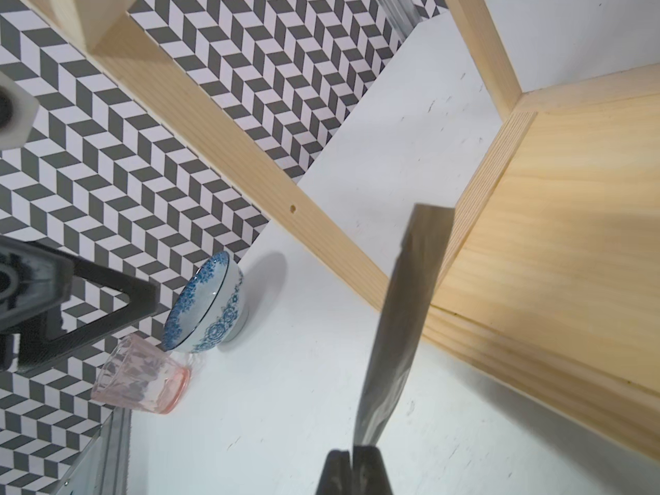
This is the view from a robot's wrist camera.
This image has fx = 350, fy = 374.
What's the extra depth of the point at column 105, row 170 beyond the point at column 121, row 25? Roughly 33.7 centimetres
What's the range from the camera to the point at column 495, row 88? Roughly 25.2 centimetres
Give me the depth of the point at column 599, row 147. Roughly 19.7 centimetres
Guess how far the point at column 315, row 406 is from the lens. Roughly 23.9 centimetres
Is the camera more than 80 centimetres away from the point at column 127, row 151? Return a boolean. False
What's the camera depth reading for the point at column 103, row 110? Roughly 44.4 centimetres
